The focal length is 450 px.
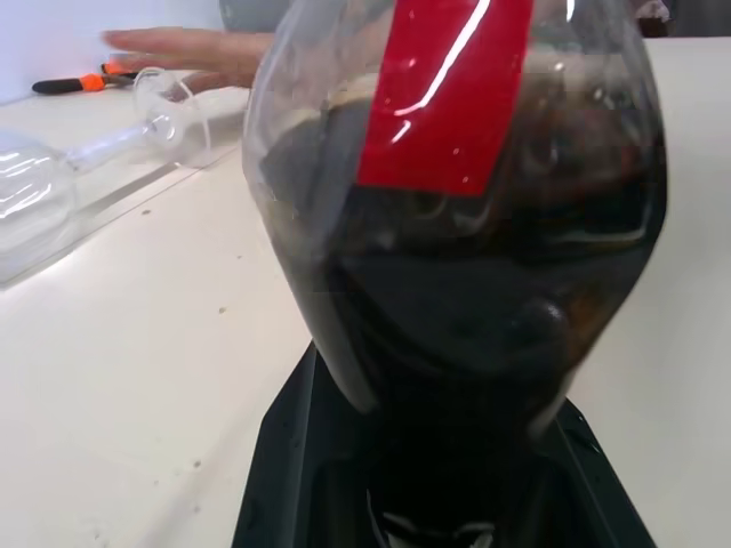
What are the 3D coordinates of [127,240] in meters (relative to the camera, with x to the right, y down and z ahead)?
(-0.133, -0.021, 0.249)

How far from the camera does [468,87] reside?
0.067 m

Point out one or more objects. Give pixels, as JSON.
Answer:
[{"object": "drink", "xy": [480, 331]}]

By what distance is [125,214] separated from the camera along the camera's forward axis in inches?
10.87

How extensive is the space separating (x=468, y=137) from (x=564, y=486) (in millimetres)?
52

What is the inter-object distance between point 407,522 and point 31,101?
2.303 feet

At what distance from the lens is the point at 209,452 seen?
0.141 meters

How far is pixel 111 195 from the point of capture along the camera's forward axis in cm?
29.8

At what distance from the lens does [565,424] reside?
6.7 cm

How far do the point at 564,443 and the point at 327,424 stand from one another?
3.4cm

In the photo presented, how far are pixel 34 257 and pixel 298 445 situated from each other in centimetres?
24.5

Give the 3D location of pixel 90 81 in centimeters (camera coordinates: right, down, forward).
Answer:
(-35.0, -25.1, 56.6)

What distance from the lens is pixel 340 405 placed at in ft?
0.211

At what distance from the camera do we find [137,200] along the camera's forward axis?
0.292m

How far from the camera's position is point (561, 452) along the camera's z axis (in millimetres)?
63
